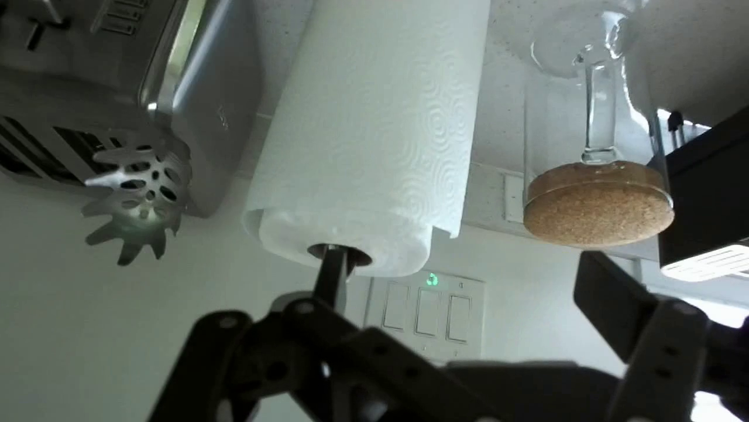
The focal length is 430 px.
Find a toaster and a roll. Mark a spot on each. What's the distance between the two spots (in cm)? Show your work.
Toaster: pixel (222, 111), depth ≈ 43.8 cm
Roll: pixel (374, 129), depth ≈ 24.3 cm
Gap in the image plane ≈ 16.7 cm
Depth gap = 43.8 - 24.3 = 19.5 cm
Straight-line distance = √(gap in the image plane² + depth gap²) = √(16.7² + 19.5²) = 25.7 cm
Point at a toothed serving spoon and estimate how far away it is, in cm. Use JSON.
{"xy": [137, 202], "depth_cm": 28.7}
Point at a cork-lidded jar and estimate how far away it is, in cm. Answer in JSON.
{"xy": [597, 204], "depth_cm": 33.7}
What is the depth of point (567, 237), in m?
0.39
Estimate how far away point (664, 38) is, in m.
0.43
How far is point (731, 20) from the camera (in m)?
0.41
